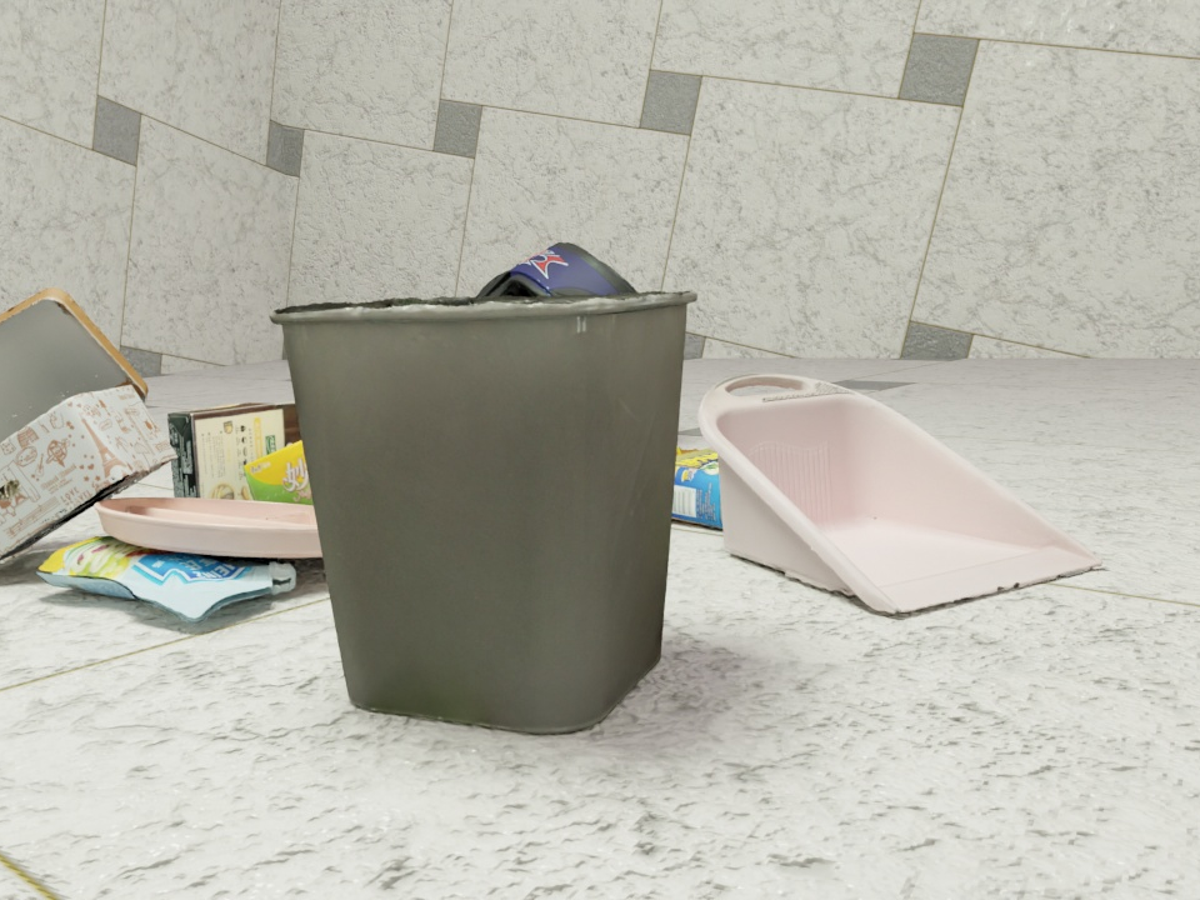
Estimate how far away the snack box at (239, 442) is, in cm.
112.5
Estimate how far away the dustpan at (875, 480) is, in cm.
87.7
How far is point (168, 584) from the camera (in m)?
0.83
